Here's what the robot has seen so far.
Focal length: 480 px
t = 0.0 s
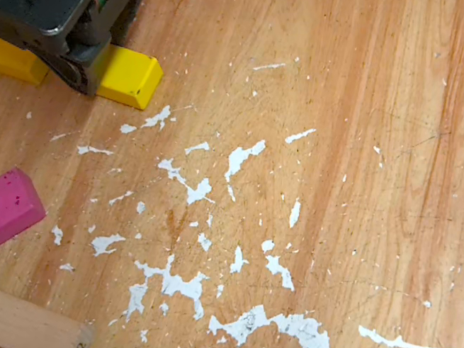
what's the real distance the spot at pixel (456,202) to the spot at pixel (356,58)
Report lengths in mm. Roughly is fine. 108 millimeters
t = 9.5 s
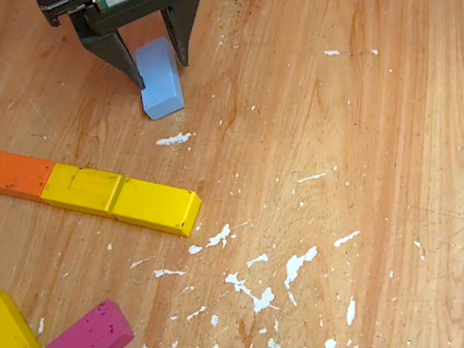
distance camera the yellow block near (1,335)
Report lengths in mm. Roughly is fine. 338 millimeters
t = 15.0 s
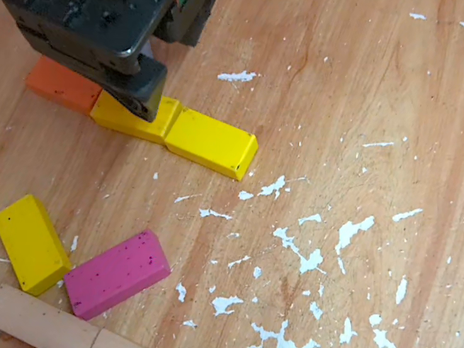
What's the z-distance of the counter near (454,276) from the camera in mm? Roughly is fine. 269 millimeters
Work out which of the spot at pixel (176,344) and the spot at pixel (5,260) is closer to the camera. the spot at pixel (176,344)
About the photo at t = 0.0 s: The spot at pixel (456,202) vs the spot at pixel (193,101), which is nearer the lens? the spot at pixel (456,202)
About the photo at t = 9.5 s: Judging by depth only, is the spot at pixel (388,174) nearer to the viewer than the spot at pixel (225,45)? yes
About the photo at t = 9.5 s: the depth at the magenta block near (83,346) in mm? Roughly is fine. 315 millimeters
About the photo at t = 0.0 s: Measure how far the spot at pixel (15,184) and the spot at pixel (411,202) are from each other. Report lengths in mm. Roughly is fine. 225 millimeters
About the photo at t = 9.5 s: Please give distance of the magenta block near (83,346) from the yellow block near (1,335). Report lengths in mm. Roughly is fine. 64 millimeters
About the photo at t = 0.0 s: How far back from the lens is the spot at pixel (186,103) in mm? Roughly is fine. 314 millimeters
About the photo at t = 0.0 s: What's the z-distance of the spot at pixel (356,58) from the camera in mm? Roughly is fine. 306 millimeters
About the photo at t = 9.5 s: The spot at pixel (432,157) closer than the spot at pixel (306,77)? yes
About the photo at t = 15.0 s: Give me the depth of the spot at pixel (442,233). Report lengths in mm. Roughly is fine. 282 millimeters
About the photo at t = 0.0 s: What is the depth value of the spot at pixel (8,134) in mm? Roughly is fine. 327 millimeters
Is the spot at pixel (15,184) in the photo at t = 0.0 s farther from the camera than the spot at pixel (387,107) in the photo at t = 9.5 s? no
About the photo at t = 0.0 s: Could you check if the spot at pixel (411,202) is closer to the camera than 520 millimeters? yes
